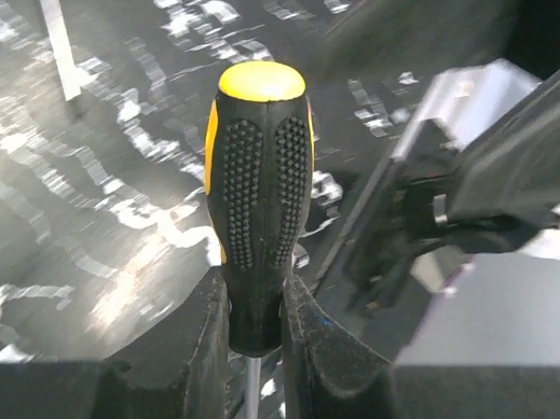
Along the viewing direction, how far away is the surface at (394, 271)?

18.2 in

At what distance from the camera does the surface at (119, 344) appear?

12.9 in

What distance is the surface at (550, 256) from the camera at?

14.1 in

